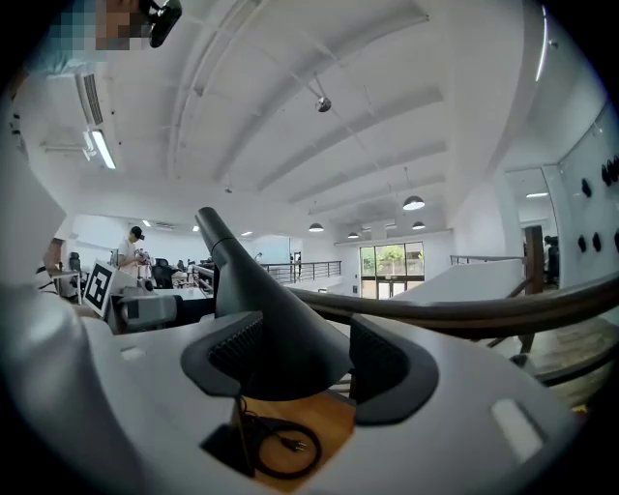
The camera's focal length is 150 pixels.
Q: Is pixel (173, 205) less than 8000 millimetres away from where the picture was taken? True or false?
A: True.
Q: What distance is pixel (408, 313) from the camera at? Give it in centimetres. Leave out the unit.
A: 28.8
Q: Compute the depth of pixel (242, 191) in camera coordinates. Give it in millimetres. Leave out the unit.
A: 4865
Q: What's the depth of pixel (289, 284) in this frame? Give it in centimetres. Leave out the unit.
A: 651.8
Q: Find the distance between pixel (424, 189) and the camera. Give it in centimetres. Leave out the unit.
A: 426.0
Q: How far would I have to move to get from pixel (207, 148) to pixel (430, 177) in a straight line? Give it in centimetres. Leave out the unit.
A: 658.0
